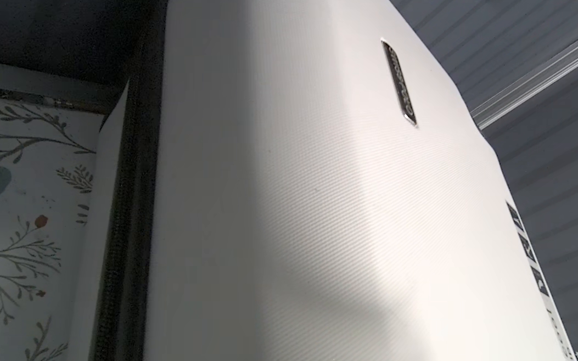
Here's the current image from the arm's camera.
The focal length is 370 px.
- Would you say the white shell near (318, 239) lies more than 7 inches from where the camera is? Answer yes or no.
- no
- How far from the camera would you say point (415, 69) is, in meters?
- ~0.23 meters
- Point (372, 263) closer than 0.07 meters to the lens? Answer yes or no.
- no
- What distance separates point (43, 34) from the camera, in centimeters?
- ~33 centimeters
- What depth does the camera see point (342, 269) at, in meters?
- ~0.12 meters
